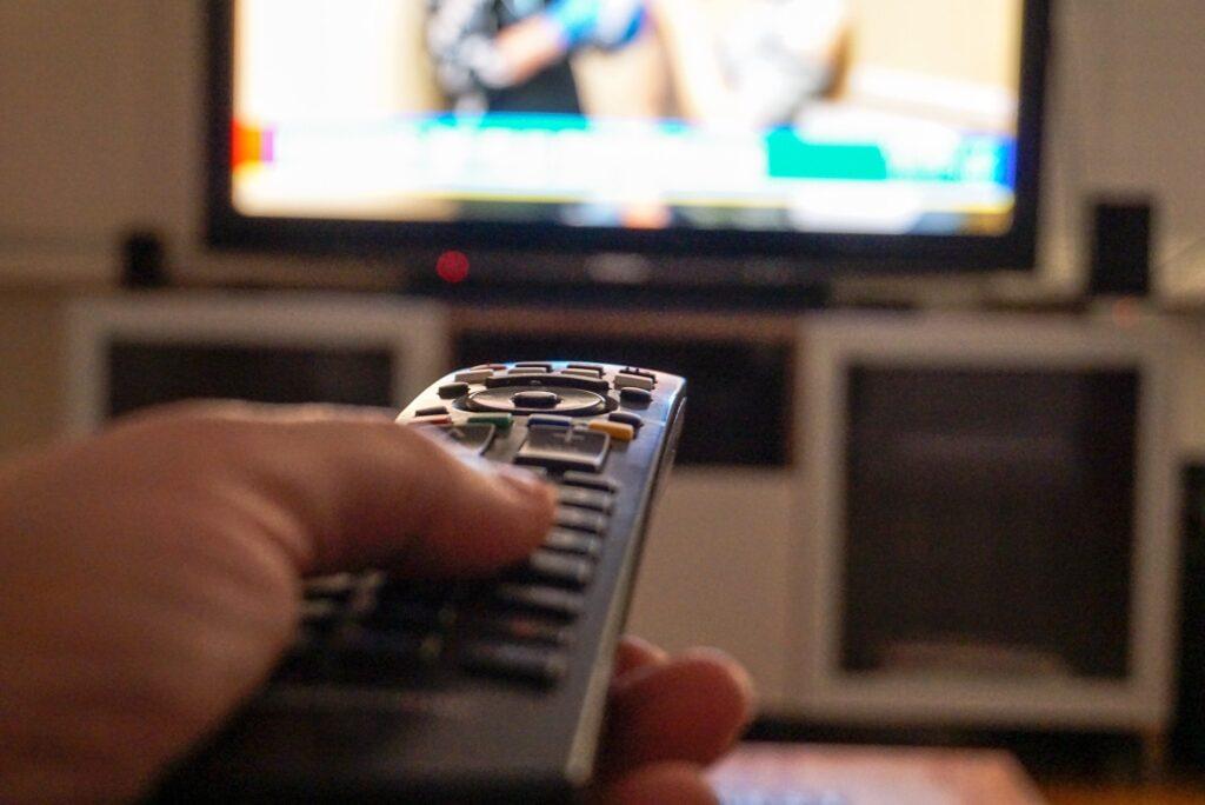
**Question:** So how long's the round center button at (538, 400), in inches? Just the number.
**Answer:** 0.9

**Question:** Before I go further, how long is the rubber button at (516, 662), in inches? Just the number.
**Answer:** 0.5

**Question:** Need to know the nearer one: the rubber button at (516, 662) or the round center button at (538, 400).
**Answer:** rubber button

